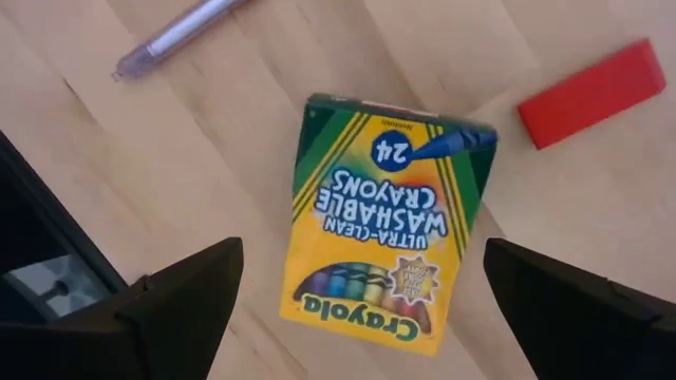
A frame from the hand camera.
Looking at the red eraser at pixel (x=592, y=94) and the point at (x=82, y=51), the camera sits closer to the red eraser at pixel (x=592, y=94).
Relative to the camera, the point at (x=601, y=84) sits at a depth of twelve centimetres.
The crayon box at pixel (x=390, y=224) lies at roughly thirteen centimetres from the camera.
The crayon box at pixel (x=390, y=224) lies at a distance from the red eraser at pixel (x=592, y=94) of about nine centimetres.
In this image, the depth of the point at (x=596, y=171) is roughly thirteen centimetres.
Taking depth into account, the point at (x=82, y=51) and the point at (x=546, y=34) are twenty centimetres apart.
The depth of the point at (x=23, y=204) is nineteen centimetres.
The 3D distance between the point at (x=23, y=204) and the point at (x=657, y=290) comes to thirty-one centimetres.
